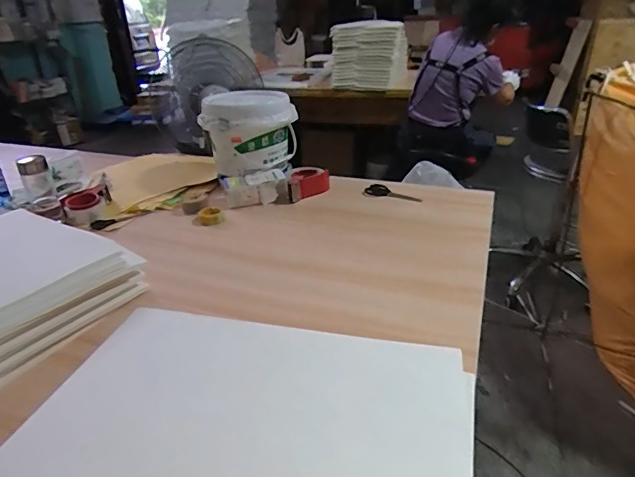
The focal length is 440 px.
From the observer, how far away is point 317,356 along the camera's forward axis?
629mm

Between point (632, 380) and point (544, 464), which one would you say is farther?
point (632, 380)

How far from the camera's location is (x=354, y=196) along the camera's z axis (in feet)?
4.051

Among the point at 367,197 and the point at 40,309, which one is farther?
the point at 367,197

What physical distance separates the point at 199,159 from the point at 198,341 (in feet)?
3.332

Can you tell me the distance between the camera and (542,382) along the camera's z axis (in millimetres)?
1702

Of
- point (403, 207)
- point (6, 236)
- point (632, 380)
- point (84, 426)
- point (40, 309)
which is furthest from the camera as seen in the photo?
point (632, 380)

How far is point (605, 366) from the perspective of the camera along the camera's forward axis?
163.0 cm

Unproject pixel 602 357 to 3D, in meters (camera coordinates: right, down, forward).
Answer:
(1.040, 0.434, 1.652)

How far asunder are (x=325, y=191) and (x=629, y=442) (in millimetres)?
1325

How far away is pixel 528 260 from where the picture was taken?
7.388 ft

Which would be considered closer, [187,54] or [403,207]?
[403,207]

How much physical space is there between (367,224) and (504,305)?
4.173ft

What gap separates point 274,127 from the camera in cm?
124.5

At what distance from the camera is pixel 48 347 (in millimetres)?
708

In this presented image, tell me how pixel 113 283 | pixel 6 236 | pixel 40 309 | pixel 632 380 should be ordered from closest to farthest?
pixel 40 309 < pixel 113 283 < pixel 6 236 < pixel 632 380

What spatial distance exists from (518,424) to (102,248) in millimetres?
1499

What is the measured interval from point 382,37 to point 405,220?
5.972 ft

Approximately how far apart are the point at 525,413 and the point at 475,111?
144.7 centimetres

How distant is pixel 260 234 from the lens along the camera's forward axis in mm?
1073

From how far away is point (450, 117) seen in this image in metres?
2.188

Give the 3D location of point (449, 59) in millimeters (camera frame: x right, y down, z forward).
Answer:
(622, -844, 2113)

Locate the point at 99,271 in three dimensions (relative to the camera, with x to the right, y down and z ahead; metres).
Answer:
(-0.384, 0.059, 0.766)
